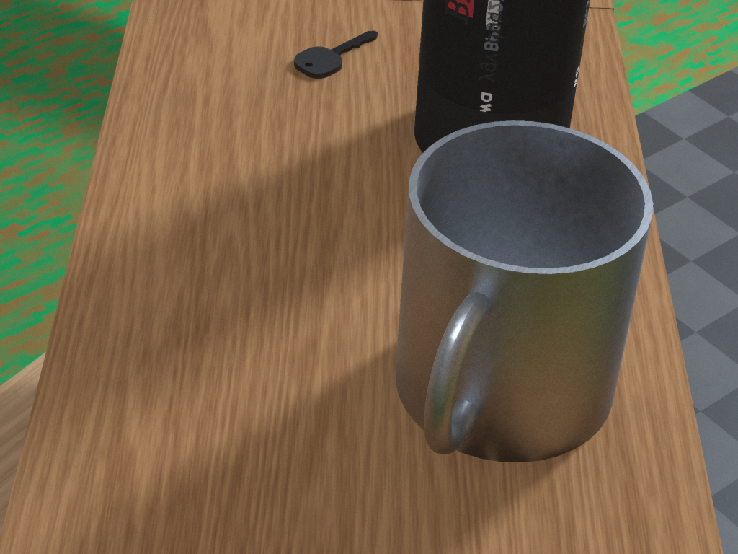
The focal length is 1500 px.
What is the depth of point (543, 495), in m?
0.57
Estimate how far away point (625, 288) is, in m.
0.55
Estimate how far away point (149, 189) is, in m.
0.70
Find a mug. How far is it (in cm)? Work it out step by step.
Location: (514, 313)
Edges: (511, 461), (536, 122)
Apparent size = √((536 − 511)² + (461 − 122)²) = 340 px
True size ≈ 13.2 cm
Distance = focal length × true size ÷ apparent size = 1500 × 13.2 ÷ 340 = 58.2 cm
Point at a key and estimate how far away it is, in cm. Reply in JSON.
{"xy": [327, 58], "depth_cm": 78.4}
